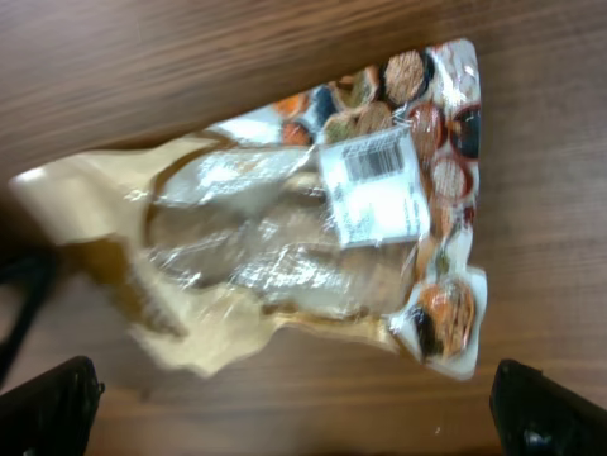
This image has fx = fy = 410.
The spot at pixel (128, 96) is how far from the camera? ~18.8 centimeters.
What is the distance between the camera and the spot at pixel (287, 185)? ~20.0 centimeters.
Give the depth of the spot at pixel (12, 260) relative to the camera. ~25.9 centimeters.
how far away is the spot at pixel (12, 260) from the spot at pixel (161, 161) ~14.0 centimeters.
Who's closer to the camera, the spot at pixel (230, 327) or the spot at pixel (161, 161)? The spot at pixel (161, 161).
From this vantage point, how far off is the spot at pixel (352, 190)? ~18.7 centimeters.
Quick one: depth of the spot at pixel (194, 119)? ~19.2 centimeters.
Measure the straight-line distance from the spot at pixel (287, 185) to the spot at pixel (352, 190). ~3.3 centimeters.
